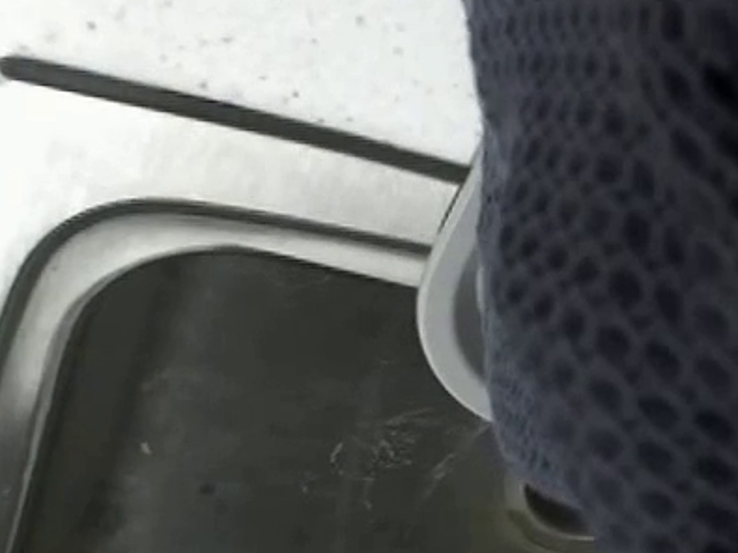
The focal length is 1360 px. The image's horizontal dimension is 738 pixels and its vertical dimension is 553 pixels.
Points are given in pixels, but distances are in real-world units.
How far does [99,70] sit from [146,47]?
0.015m

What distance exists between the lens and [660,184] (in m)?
0.128

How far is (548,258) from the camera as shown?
0.450 ft

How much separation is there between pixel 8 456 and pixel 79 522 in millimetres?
182

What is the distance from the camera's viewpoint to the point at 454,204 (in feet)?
1.367

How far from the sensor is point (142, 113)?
1.344 ft

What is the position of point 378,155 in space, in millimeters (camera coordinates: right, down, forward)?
(4, -36, 424)

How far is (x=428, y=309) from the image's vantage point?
1.416ft

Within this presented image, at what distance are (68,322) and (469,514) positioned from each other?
30.4cm

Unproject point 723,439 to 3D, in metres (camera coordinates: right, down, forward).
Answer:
(0.034, 0.015, 0.125)

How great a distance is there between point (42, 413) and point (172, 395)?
15.3 cm

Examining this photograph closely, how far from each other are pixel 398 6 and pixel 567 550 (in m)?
0.408

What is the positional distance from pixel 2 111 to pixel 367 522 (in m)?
0.348

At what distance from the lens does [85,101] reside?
0.407 metres

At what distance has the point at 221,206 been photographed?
0.430m

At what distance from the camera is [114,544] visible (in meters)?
0.678

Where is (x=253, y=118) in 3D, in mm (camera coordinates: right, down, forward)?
(-32, -45, 414)

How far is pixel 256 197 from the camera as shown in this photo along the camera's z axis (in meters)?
0.429
